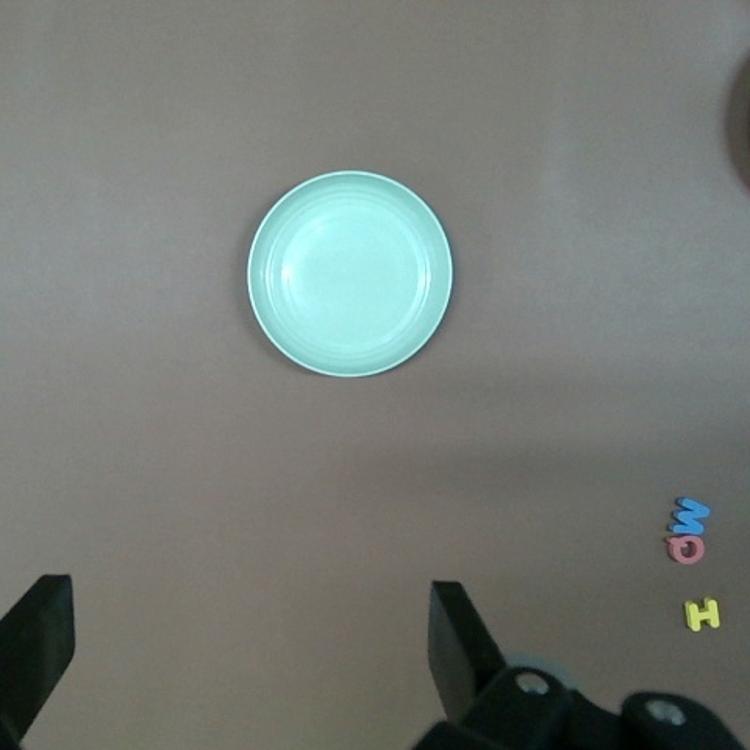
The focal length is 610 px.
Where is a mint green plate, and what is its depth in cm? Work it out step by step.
Pixel: (352, 272)
Opposite edges: (350, 171), (350, 377)
Size in pixels = 377 - 171 = 206 px
Real size ≈ 20.0 cm
Distance = focal length * real size / size in pixels = 610 * 20.0 / 206 = 59.2 cm
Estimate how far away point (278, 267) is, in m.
0.609
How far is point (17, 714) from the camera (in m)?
0.129
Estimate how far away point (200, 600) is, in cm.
66.0
